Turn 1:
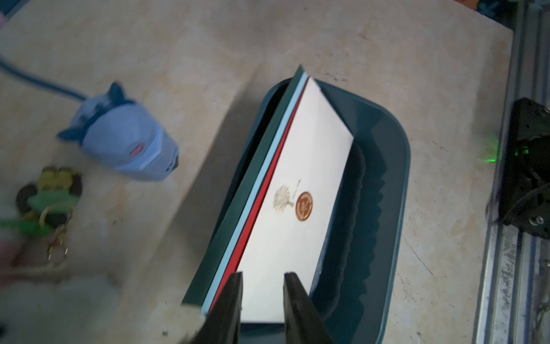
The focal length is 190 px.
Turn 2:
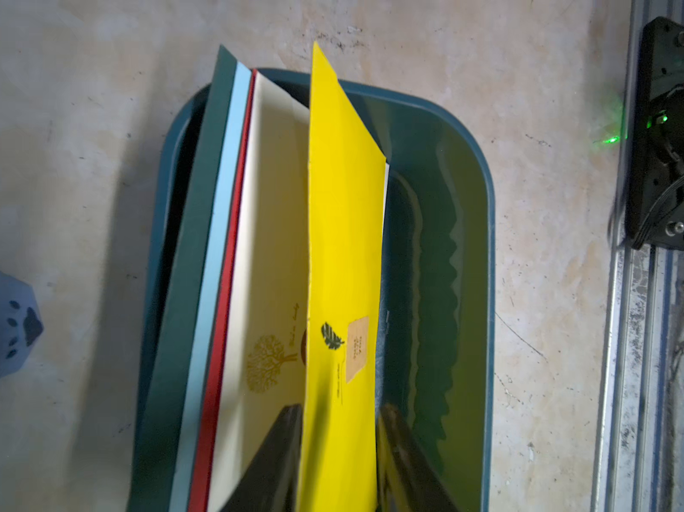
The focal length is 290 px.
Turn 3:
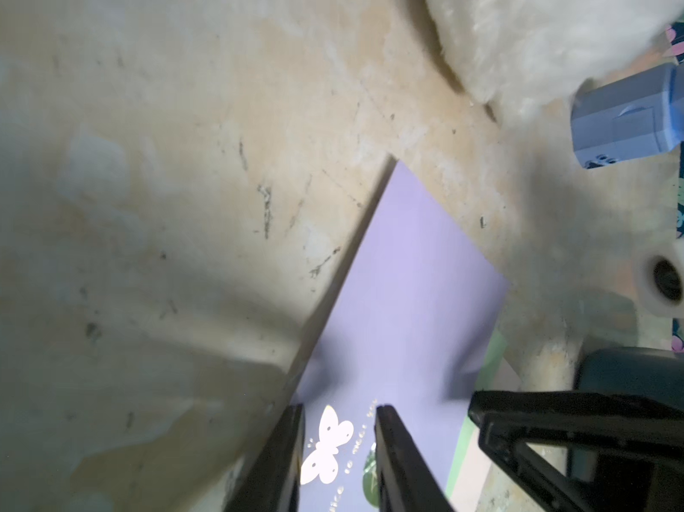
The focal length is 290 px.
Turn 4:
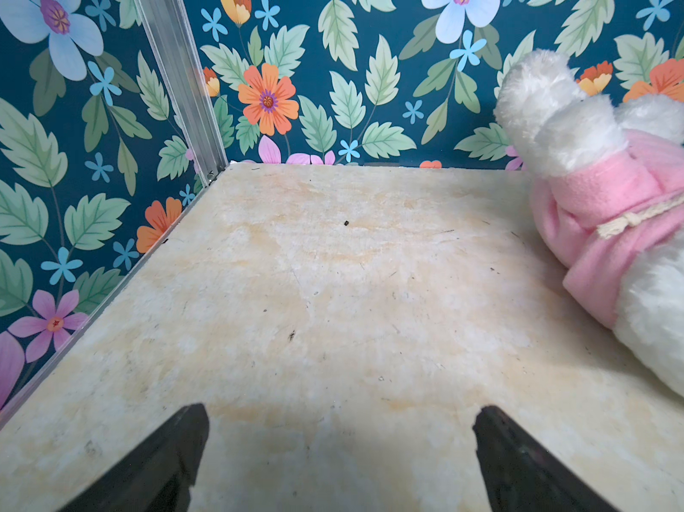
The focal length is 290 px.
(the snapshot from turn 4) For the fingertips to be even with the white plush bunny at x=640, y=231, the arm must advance 10 centimeters.
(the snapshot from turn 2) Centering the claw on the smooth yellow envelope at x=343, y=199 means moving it 0 centimeters to the left and 6 centimeters up.
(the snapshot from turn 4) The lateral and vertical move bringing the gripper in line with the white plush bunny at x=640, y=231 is 18 centimeters to the right and 2 centimeters up.
